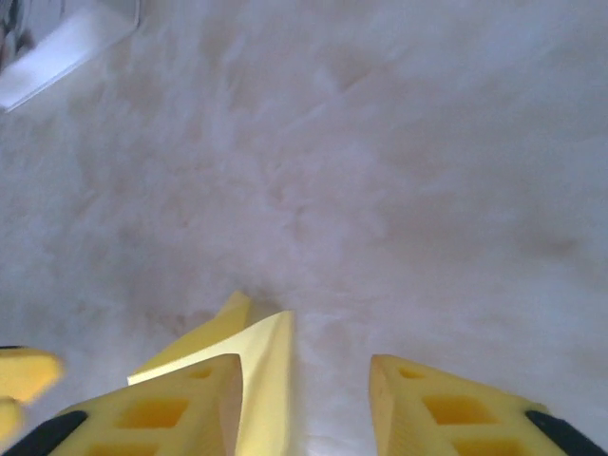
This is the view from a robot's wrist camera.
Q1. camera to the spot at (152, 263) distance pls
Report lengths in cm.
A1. Around 29.4 cm

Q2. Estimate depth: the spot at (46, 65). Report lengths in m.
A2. Around 0.392 m

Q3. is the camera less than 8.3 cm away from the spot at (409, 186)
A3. Nope

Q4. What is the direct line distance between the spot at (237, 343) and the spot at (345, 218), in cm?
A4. Around 9.3 cm

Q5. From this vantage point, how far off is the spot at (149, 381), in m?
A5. Around 0.075 m

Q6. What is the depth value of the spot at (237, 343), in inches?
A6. Around 8.3 in

